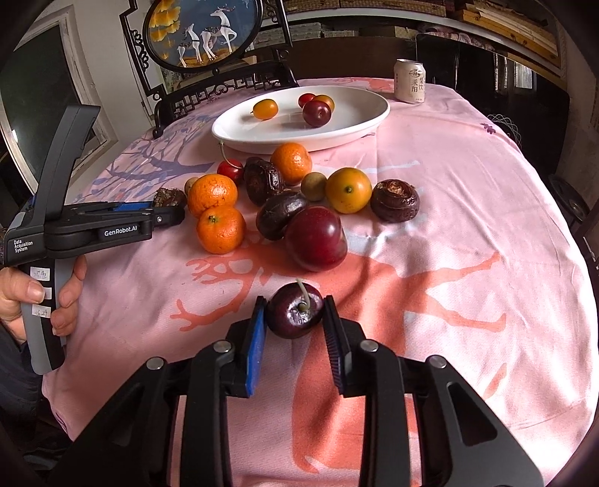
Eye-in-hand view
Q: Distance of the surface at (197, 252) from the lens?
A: 0.180 m.
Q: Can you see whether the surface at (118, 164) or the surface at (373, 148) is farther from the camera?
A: The surface at (118, 164).
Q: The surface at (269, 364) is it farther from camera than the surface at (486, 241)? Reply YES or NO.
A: NO.
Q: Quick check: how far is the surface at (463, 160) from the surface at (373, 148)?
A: 0.112 m.
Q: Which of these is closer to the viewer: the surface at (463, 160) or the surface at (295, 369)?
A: The surface at (295, 369).
